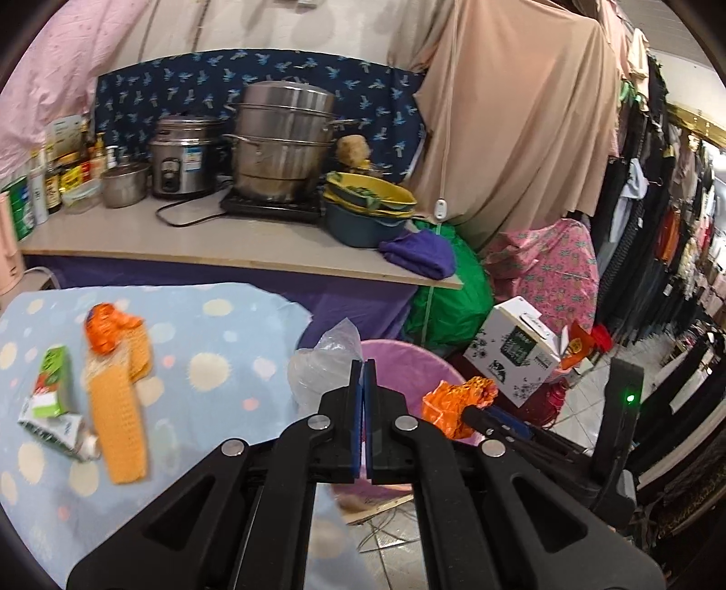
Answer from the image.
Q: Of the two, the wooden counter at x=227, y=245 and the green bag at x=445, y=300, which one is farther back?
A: Probably the green bag.
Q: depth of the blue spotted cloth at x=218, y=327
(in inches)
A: The depth is 15.5 inches.
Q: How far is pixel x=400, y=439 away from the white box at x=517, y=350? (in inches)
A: Just about 31.7 inches.
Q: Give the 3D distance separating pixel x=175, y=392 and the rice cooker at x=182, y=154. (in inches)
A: Around 26.7 inches.
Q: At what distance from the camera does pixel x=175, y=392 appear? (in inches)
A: Looks like 11.2 inches.
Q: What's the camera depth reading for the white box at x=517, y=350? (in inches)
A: Roughly 28.8 inches from the viewpoint.
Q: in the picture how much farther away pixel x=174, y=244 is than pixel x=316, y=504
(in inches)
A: Pixel x=174, y=244 sits 10.3 inches further back.
